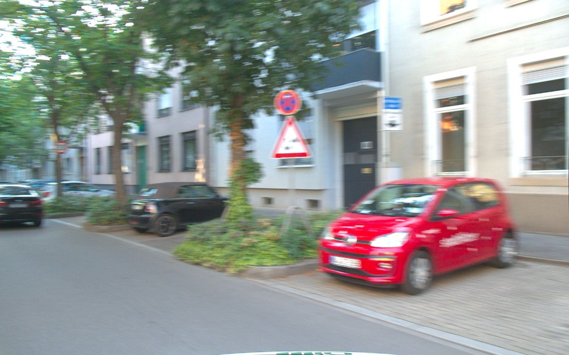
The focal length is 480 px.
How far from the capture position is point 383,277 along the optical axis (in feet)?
20.2

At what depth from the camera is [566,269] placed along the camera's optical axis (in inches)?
298

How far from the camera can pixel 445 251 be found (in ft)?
21.8

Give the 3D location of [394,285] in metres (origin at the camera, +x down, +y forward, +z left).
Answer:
(1.37, 6.22, -1.37)

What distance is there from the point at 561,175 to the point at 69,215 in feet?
60.6

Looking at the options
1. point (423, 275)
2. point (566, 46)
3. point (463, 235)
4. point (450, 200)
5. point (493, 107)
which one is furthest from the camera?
point (493, 107)

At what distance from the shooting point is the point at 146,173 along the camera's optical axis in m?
30.2

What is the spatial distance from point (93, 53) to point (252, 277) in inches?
333

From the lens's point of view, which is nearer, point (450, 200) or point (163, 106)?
point (450, 200)

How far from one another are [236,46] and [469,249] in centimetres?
471

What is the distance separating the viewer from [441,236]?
6.59 m

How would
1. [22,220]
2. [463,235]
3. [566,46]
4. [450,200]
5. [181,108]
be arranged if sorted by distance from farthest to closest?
[181,108] > [22,220] > [566,46] > [450,200] > [463,235]

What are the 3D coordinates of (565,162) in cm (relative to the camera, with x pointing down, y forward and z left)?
(-26, 1038, -600)

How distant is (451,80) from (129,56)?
9.24m

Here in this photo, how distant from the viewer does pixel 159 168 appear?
28.0 m

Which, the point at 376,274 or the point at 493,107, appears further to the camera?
the point at 493,107

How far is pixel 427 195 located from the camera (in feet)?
27.0

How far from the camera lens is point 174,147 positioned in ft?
84.9

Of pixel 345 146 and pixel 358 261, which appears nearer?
pixel 358 261

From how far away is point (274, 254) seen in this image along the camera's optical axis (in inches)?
310

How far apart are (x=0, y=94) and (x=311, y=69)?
37617 millimetres

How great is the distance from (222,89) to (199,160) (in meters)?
14.4

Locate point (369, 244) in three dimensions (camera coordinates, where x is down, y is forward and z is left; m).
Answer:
(0.89, 6.38, -1.07)
